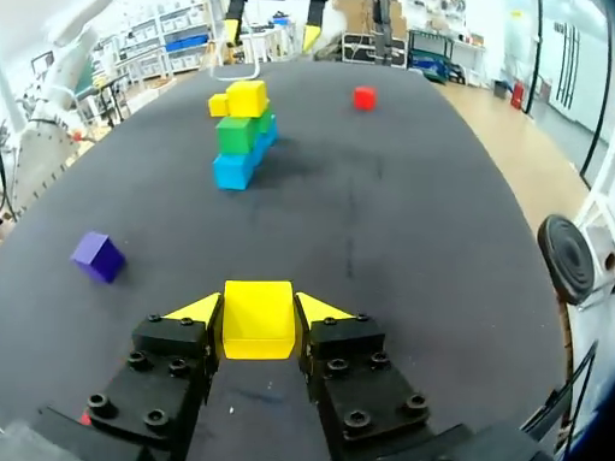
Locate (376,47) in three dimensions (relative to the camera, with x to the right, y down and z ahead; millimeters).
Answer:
(782, -1804, 2028)

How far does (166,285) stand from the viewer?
6.54 inches

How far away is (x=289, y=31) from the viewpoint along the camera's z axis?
288.9 cm

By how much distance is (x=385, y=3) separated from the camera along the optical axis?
5.100 feet

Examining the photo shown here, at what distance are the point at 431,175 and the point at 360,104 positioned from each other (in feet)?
0.61

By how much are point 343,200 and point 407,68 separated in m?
4.03

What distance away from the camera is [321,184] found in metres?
0.24

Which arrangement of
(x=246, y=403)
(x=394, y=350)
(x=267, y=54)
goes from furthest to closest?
(x=267, y=54)
(x=394, y=350)
(x=246, y=403)

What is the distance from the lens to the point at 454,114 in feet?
1.24

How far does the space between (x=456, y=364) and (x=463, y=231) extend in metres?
0.12

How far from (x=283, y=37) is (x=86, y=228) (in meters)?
3.60

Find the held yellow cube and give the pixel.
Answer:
(258, 319)

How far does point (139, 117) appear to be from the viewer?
40.3 cm

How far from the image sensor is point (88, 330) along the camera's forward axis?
0.13m

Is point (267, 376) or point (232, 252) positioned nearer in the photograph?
point (267, 376)

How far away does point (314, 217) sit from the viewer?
0.21m

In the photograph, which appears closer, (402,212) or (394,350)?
(394,350)

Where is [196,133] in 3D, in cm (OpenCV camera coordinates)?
(-16.0, -14.3, 32.8)
